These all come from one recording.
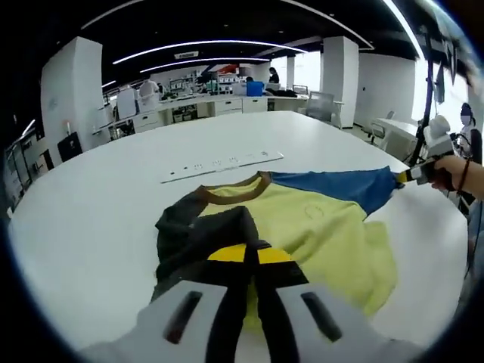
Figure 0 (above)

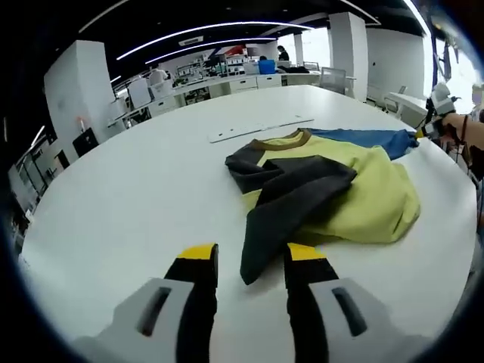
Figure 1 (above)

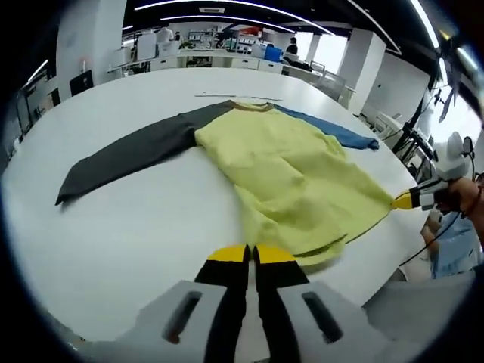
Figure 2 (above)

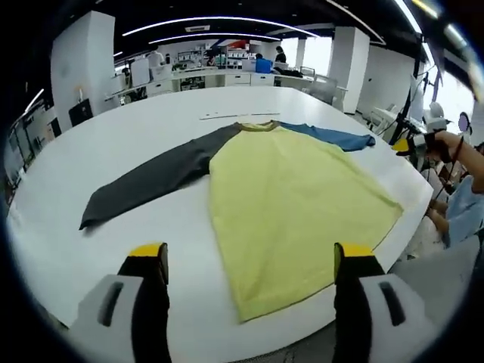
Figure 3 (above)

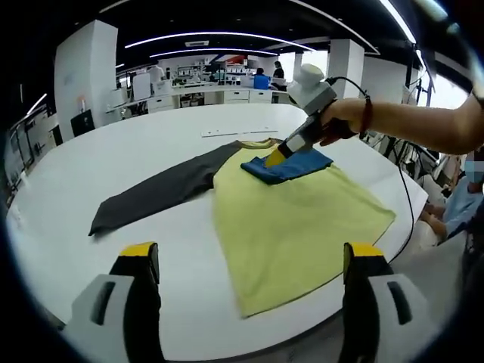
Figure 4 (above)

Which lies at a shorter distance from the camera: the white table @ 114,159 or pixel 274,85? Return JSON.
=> {"result": "white table @ 114,159"}
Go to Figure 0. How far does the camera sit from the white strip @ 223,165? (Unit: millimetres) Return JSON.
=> {"result_mm": 359}
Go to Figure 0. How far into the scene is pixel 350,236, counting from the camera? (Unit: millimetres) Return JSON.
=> {"result_mm": 136}
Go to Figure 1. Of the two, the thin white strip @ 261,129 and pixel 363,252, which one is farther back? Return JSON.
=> {"result": "thin white strip @ 261,129"}
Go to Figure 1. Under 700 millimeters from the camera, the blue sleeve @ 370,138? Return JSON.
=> {"result": true}
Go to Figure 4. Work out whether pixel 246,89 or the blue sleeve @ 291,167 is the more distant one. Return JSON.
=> {"result": "pixel 246,89"}
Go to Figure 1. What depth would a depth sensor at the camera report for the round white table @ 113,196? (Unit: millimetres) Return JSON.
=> {"result_mm": 254}
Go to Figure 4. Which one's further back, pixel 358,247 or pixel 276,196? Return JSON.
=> {"result": "pixel 276,196"}
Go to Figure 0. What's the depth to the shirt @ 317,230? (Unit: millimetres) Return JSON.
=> {"result_mm": 144}
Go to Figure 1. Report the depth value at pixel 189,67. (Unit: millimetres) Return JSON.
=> {"result_mm": 4903}
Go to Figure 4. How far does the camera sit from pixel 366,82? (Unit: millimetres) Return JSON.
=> {"result_mm": 3280}
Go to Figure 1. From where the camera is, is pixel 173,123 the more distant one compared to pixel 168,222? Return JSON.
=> {"result": true}
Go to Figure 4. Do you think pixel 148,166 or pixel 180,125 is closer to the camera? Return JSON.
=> {"result": "pixel 148,166"}
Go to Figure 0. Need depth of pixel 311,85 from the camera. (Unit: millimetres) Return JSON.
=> {"result_mm": 4527}
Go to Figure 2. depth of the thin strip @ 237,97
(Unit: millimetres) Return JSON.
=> {"result_mm": 447}
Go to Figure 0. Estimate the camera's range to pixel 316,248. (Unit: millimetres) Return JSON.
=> {"result_mm": 133}
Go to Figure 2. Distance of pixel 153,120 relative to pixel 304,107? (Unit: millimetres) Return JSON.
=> {"result_mm": 472}
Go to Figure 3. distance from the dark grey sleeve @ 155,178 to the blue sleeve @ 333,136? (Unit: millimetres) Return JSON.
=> {"result_mm": 496}
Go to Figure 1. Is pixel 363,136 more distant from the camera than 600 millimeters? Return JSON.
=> {"result": false}
